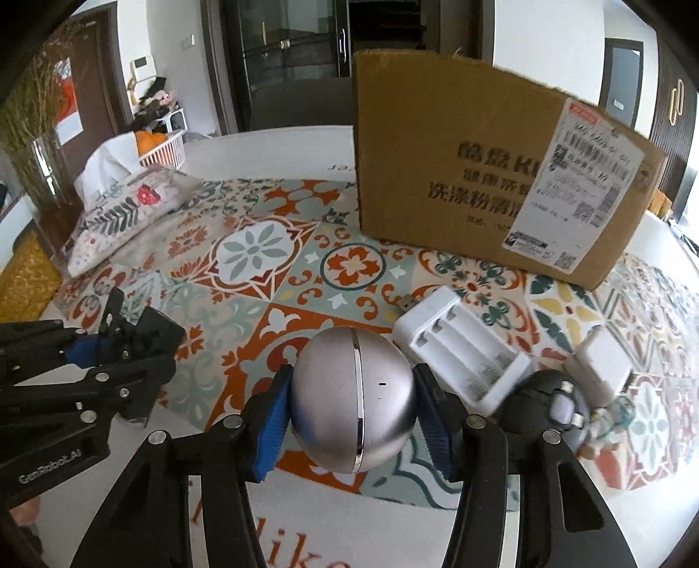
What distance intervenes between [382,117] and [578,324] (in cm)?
21.2

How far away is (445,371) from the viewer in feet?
0.460

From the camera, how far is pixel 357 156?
0.170m

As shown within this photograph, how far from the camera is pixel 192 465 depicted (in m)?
0.061

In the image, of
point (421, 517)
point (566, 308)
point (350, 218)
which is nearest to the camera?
point (421, 517)

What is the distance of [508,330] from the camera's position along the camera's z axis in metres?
0.163

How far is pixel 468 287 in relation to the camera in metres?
0.188

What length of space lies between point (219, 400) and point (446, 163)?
8.08 inches

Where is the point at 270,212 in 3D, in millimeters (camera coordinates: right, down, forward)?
(-87, -93, 263)

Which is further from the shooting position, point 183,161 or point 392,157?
point 183,161

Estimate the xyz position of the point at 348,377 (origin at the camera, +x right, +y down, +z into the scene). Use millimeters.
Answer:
(-2, 28, 97)

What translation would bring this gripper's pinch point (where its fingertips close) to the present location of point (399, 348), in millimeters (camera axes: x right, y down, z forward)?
(26, -8, 28)

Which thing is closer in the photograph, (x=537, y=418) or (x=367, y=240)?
(x=537, y=418)

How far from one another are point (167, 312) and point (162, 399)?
78 millimetres

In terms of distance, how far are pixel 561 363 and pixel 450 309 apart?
9.4 cm

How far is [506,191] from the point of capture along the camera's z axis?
0.487 feet

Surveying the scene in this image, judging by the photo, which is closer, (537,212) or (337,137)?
(537,212)

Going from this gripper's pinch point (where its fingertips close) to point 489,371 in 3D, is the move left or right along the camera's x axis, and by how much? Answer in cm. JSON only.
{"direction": "right", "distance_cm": 7.7}

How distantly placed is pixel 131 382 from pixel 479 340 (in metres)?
0.192

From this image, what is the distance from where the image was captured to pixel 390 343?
113 mm

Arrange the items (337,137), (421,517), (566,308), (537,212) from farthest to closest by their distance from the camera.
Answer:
(337,137) → (566,308) → (537,212) → (421,517)

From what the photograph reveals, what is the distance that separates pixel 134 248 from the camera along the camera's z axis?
0.255 meters

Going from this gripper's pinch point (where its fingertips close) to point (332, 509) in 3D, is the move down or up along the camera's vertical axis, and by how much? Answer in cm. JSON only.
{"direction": "down", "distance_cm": 6.5}

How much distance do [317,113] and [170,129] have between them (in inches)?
58.42

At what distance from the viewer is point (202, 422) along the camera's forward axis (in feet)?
0.428

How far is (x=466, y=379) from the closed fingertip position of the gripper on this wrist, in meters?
0.062

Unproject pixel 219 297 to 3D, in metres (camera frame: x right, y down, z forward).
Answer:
(-0.104, -0.003, 0.193)
